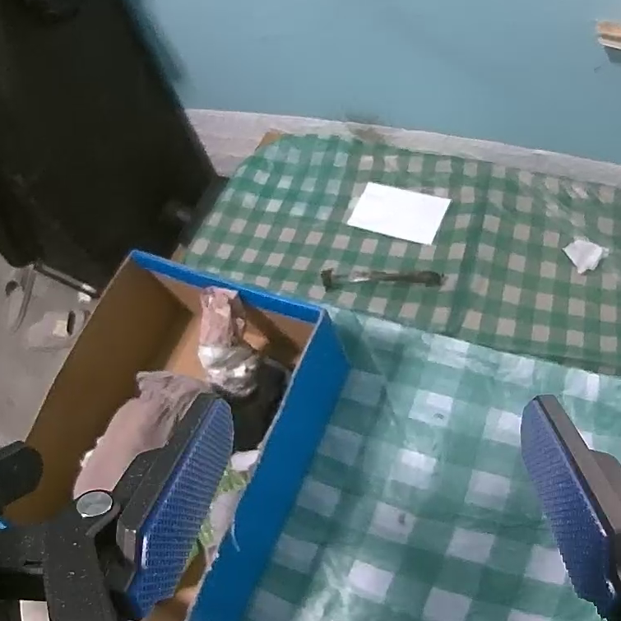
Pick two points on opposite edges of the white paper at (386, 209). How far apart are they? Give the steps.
True span ≈ 18.5 cm
Endpoints: (356, 203), (440, 222)
Span in pixels = √((440 - 356)² + (222 - 203)²) = 86 px
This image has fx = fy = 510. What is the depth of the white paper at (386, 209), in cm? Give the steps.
Depth = focal length × true span / span in pixels = 510 × 18.5 / 86 = 109.7 cm
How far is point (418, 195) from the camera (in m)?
1.047
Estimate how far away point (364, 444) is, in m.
0.447
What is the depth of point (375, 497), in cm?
41.7
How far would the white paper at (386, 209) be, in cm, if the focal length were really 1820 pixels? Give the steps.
Depth = focal length × true span / span in pixels = 1820 × 18.5 / 86 = 391.5 cm
